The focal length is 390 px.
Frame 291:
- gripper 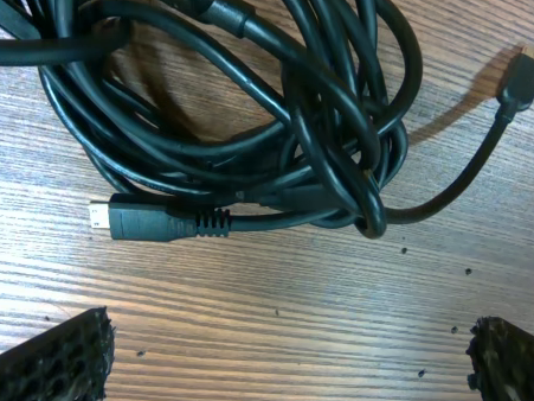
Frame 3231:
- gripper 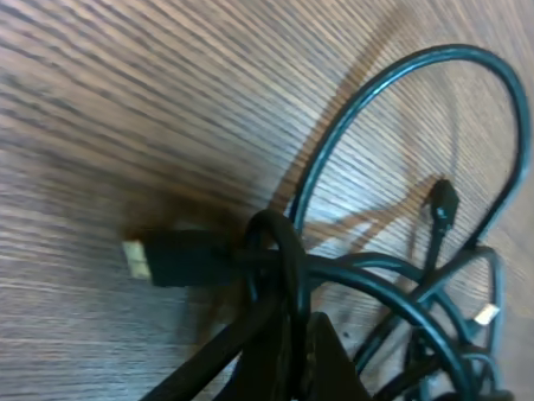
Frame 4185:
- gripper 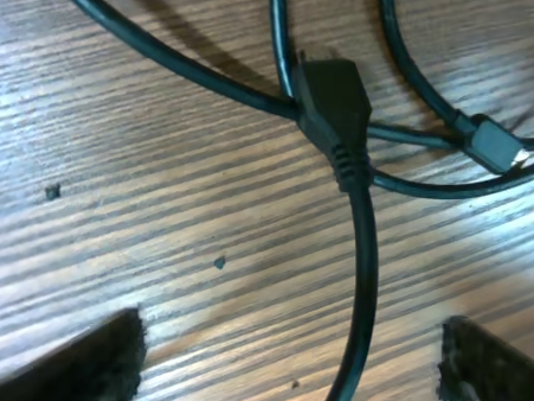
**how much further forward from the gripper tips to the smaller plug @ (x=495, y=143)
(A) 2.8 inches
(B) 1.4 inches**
A

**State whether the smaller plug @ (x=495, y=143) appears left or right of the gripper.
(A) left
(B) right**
B

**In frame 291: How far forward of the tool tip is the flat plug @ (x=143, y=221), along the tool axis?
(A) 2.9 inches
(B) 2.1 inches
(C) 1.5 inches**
C

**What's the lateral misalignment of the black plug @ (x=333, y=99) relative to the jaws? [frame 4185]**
Right: 0.4 inches.

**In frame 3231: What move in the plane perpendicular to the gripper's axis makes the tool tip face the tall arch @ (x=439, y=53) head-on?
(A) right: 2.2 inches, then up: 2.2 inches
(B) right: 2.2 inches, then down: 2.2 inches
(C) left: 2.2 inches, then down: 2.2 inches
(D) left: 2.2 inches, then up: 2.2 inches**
A

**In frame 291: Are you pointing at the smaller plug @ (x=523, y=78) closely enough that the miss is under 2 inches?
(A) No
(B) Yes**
A

